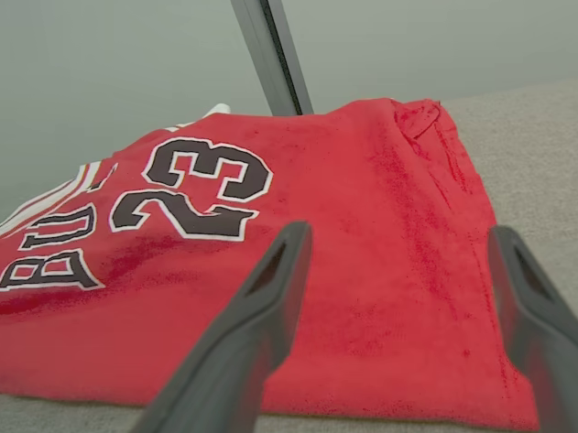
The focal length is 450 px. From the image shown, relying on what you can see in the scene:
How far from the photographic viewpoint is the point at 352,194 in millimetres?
285

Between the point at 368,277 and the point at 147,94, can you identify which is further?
the point at 147,94

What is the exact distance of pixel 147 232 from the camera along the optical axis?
259 mm

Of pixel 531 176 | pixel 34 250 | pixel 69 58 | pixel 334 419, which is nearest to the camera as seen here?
pixel 334 419

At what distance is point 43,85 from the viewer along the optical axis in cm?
75.4

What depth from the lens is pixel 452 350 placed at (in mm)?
176

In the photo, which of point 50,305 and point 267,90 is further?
point 267,90

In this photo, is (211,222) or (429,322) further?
(211,222)

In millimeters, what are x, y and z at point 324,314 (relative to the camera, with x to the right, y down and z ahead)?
(16, 45, 208)

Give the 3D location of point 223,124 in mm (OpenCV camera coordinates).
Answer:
(-43, -64, 331)

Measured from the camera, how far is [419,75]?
64.8cm

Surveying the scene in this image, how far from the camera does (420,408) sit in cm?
16.5

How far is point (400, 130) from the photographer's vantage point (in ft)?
1.039

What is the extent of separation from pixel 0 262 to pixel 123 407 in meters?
0.142

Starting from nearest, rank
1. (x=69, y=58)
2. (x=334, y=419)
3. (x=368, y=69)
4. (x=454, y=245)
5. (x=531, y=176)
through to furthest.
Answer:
(x=334, y=419), (x=454, y=245), (x=531, y=176), (x=368, y=69), (x=69, y=58)

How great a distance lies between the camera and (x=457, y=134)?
0.328 metres

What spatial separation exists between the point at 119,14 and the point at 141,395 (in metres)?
0.600

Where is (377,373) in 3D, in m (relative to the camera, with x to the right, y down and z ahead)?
(0.035, 0.064, 0.180)

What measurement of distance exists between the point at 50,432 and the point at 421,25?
0.600 m

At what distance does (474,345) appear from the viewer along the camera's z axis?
0.570ft

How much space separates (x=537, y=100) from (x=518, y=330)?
342mm

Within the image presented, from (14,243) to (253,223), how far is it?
0.516 ft

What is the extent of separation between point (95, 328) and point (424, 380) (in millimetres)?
164
